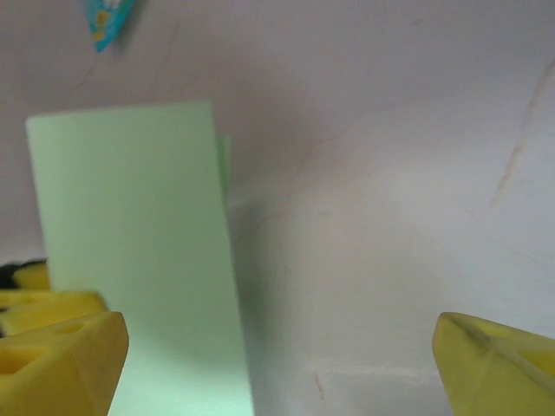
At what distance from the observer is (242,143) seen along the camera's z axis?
9.43 inches

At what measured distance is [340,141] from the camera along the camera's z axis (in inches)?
7.78

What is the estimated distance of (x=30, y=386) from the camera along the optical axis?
0.060 meters

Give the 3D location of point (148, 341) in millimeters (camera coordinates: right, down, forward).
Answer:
(-63, 66, 169)

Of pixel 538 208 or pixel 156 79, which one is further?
pixel 156 79

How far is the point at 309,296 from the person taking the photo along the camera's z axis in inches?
8.36

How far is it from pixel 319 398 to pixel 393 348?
6.1cm

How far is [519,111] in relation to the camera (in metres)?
0.149

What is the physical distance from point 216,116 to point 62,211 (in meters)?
0.129

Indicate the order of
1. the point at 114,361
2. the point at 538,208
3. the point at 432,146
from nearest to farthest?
the point at 114,361
the point at 538,208
the point at 432,146

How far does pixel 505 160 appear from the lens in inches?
6.01

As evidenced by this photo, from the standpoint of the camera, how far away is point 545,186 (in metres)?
0.145

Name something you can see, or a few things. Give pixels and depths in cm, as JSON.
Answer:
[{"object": "packet", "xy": [108, 18], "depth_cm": 30.3}, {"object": "paper", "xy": [139, 260], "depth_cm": 16.3}]

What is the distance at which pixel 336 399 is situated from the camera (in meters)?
0.203

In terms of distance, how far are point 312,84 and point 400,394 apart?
0.183 m

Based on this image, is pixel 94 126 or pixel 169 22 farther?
pixel 169 22

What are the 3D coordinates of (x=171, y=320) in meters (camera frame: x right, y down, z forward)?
(-0.051, 0.055, 0.167)

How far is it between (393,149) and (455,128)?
31 millimetres
